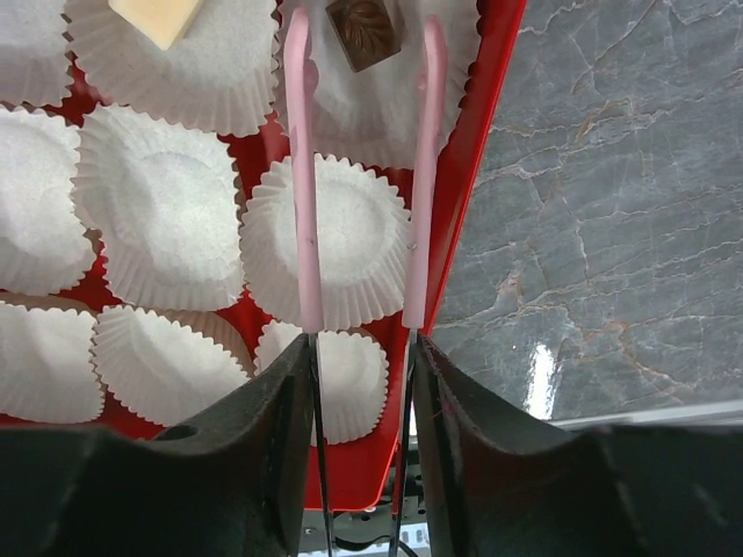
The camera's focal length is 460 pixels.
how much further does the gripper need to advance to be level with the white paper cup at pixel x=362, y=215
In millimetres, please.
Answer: 74 millimetres
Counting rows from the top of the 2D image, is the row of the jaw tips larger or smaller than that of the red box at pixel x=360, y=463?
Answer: smaller
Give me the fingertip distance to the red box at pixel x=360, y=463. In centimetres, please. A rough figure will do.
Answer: 12 centimetres
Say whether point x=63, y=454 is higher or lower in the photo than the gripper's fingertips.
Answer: lower
